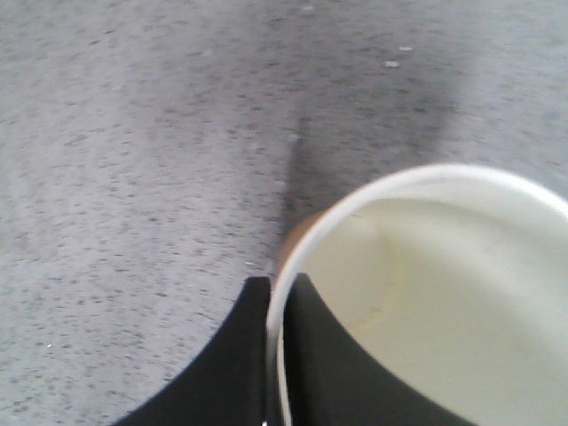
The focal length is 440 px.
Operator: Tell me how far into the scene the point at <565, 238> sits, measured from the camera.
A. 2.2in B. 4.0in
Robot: B
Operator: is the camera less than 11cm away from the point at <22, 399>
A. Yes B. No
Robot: B
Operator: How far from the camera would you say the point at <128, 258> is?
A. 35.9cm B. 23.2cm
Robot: B
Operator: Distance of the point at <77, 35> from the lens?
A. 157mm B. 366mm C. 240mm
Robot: C
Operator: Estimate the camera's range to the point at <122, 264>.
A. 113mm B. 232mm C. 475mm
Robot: B
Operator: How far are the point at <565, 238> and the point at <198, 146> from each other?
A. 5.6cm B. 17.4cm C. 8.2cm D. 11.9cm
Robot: B
